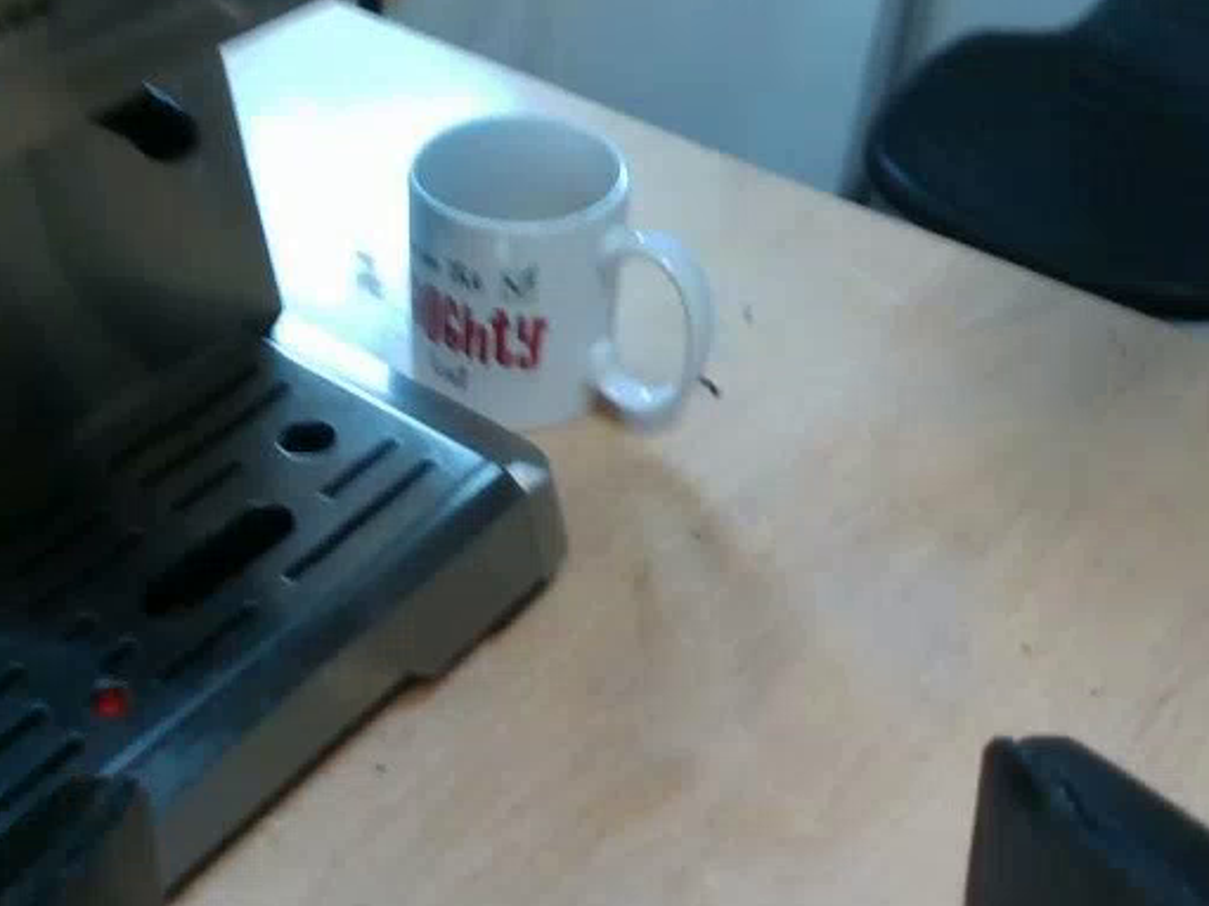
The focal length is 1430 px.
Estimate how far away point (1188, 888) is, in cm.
8.9
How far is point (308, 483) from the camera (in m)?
0.444
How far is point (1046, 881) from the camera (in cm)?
10.4
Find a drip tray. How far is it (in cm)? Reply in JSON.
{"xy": [218, 557], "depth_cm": 42.5}
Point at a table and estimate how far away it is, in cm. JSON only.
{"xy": [810, 651], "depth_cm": 47.8}
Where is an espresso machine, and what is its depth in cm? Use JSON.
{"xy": [5, 296], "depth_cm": 40.6}
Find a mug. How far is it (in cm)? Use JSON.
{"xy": [514, 273], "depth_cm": 49.6}
